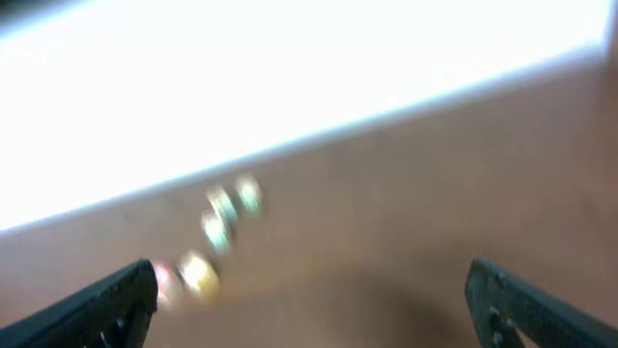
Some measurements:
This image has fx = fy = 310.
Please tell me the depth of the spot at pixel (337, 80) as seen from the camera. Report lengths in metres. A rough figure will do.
Depth: 0.61m.
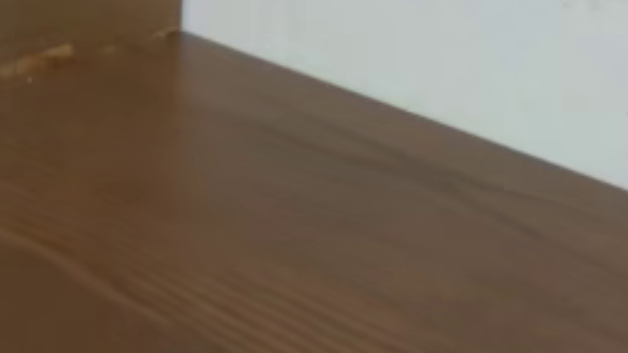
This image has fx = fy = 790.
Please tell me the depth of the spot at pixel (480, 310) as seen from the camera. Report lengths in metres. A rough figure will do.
Depth: 0.44m.
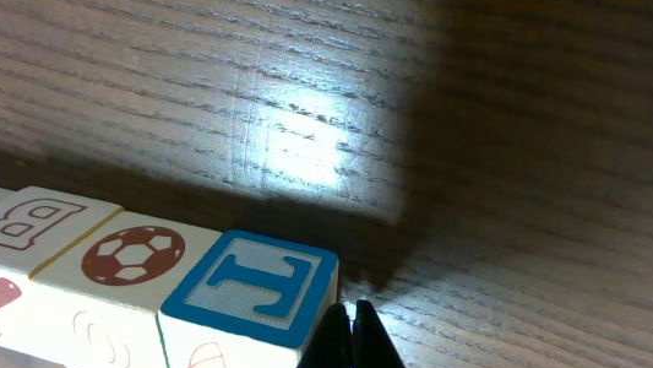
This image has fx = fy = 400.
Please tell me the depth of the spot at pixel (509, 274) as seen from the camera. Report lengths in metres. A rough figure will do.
Depth: 0.08m.
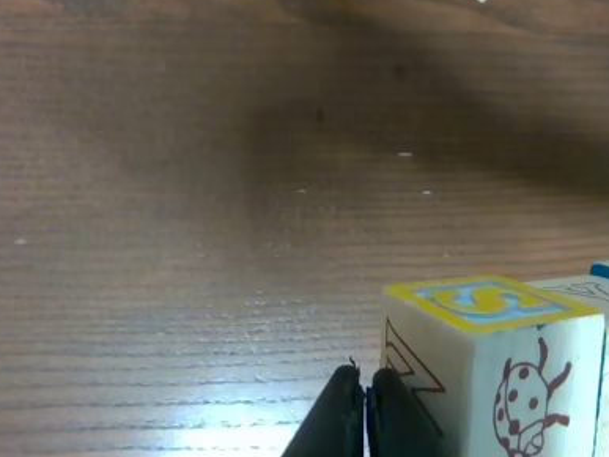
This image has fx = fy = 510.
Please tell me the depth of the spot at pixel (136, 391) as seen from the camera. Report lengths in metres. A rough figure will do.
Depth: 0.20m.
